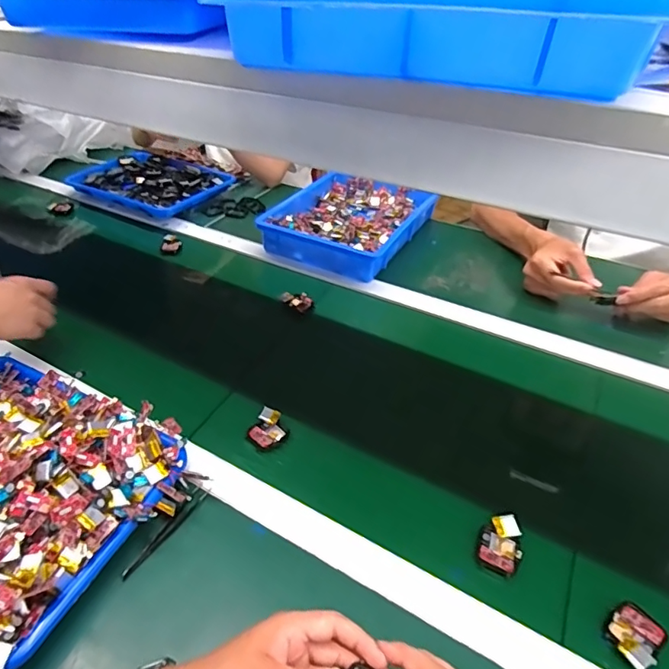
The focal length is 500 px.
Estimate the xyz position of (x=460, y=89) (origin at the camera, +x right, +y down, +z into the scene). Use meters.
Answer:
(0.060, -0.119, 0.247)

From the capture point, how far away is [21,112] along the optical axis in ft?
3.34

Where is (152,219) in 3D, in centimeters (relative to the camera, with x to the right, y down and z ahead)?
(-36.9, -23.2, 96.3)

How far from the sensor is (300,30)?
9.68 inches

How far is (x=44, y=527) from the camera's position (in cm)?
42.0

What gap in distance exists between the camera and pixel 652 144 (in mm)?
228

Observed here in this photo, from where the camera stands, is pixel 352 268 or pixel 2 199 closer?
pixel 352 268

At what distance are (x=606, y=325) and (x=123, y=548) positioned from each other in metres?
0.75

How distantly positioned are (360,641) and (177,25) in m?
0.45

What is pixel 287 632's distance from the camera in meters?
0.37

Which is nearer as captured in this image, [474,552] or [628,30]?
[628,30]

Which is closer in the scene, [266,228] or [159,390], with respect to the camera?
[266,228]

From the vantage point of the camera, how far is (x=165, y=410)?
39.66 inches

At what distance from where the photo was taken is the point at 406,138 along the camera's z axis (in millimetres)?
273

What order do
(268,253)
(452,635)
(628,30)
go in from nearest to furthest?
1. (628,30)
2. (452,635)
3. (268,253)

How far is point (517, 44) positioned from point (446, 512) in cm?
44.0

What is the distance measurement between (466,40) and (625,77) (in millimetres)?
68

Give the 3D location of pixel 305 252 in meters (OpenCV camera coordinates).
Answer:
(-0.055, -0.145, 0.877)

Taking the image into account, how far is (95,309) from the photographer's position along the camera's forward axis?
86.0 centimetres

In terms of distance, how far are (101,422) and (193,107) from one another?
0.35 metres

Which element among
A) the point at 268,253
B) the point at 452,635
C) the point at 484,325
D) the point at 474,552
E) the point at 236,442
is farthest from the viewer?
the point at 268,253

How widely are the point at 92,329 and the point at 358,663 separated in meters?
0.70

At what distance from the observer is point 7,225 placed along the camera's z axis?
1.23m
